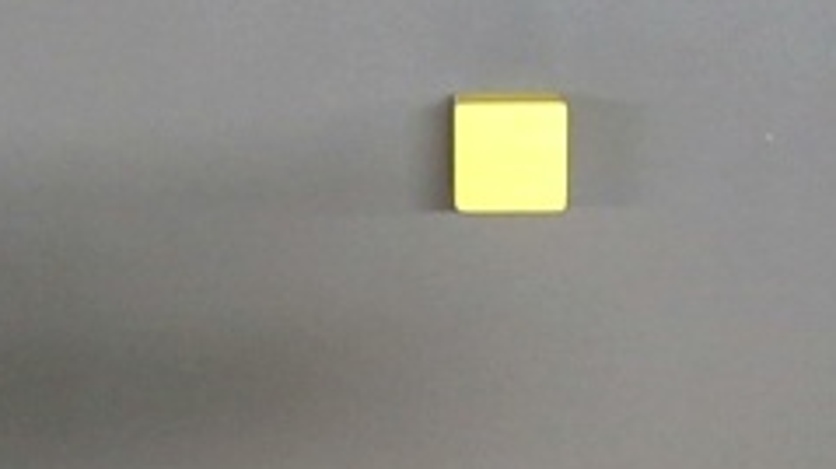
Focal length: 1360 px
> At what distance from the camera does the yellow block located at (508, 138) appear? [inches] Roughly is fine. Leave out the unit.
24
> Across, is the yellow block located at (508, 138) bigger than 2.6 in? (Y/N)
N
